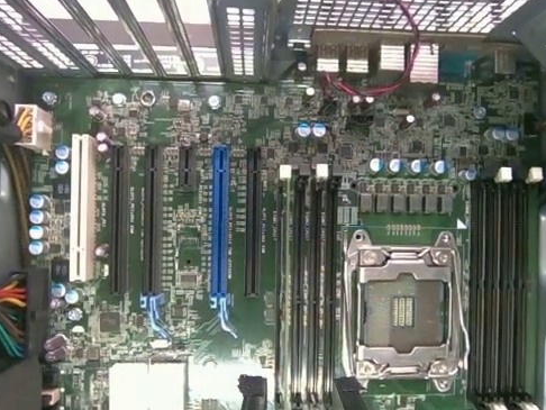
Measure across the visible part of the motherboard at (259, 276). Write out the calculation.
Physical size ≈ 30.7 cm
Edge pixels: (53, 281), (536, 271)
Size in pixels = √((536 - 53)² + (281 - 271)²) = 483 px
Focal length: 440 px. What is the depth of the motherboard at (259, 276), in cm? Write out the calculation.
Distance from the camera = focal length × physical size / size in pixels = 440 × 30.7 / 483 = 28.0 cm
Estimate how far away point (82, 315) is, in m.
0.271
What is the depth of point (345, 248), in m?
0.280
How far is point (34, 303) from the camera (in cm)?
25.1
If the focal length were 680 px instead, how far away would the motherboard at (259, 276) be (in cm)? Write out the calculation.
Distance from the camera = focal length × physical size / size in pixels = 680 × 30.7 / 483 = 43.2 cm
